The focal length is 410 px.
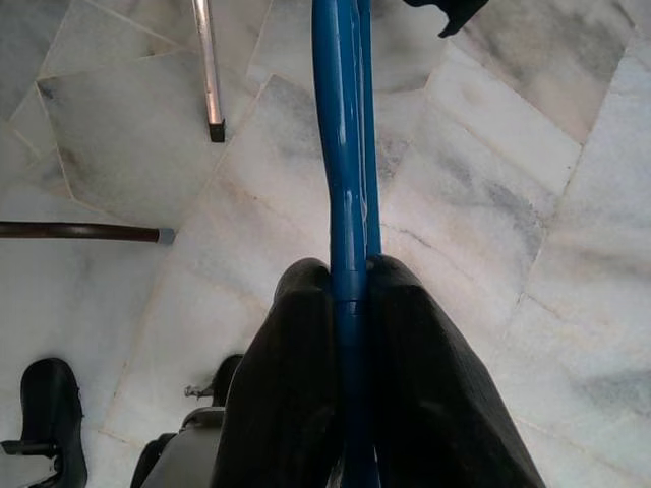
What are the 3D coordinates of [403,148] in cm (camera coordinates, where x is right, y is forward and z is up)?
(13.3, 72.8, 16.3)

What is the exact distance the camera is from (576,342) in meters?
0.70

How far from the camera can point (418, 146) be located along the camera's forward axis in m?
0.73

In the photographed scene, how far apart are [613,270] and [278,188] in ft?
2.00

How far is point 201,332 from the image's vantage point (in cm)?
63.8

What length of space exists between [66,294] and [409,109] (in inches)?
25.45

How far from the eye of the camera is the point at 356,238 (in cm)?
8.5

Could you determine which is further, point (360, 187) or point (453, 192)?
point (453, 192)

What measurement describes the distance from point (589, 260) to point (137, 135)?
81.2cm

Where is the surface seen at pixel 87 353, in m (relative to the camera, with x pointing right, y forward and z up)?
(-0.364, 0.619, -0.170)

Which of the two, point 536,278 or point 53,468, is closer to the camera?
point 53,468

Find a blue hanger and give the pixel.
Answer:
(344,153)

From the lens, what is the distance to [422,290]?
0.08m

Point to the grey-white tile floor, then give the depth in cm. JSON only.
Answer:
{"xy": [508, 254], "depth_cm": 71.7}

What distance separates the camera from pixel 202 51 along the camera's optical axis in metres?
0.58

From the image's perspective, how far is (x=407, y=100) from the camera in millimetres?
744

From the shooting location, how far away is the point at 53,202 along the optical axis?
0.66 metres

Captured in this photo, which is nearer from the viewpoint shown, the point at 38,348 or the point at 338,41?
the point at 338,41

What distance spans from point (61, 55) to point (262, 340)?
0.84 meters
